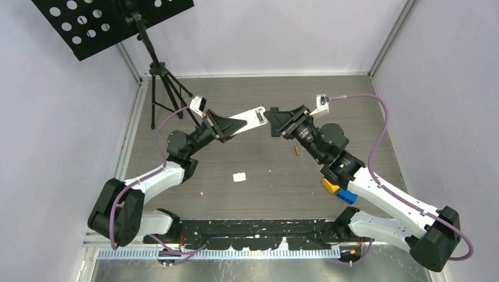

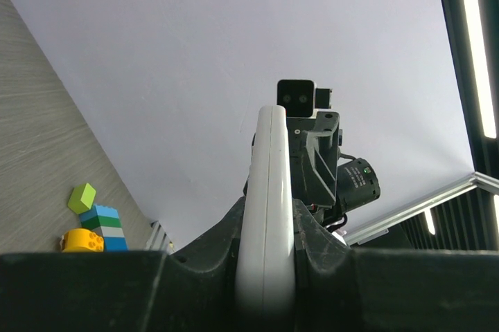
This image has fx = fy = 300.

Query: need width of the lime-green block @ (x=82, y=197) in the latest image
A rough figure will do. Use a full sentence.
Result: In reality, the lime-green block @ (x=82, y=197) in the latest image is 0.04 m wide.
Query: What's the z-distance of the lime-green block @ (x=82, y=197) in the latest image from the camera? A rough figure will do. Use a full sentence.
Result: The depth at the lime-green block @ (x=82, y=197) in the latest image is 0.50 m.
